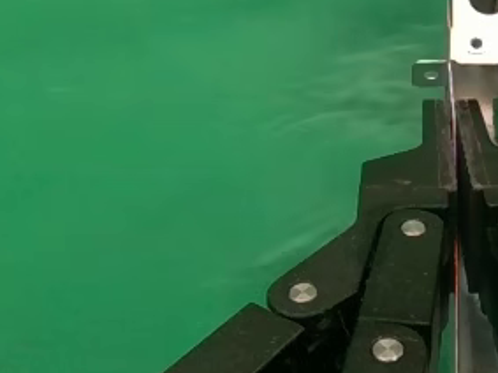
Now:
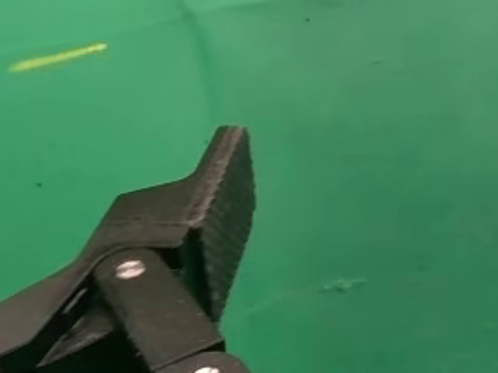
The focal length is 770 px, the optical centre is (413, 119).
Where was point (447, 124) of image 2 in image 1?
out of view
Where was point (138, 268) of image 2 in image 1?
on the gripper
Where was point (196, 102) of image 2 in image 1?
out of view
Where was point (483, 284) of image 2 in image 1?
out of view
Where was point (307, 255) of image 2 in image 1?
out of view
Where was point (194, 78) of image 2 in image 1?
out of view
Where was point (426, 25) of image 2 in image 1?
out of view
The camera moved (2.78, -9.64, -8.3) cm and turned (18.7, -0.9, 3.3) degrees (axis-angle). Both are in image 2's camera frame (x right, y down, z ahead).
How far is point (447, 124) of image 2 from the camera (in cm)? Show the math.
Same point in image 1: out of view, so can't triangulate
Depth ≈ 38.2 cm
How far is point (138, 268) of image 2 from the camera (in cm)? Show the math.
Same point in image 1: it moves with the camera, so can't triangulate
Depth ≈ 10.5 cm
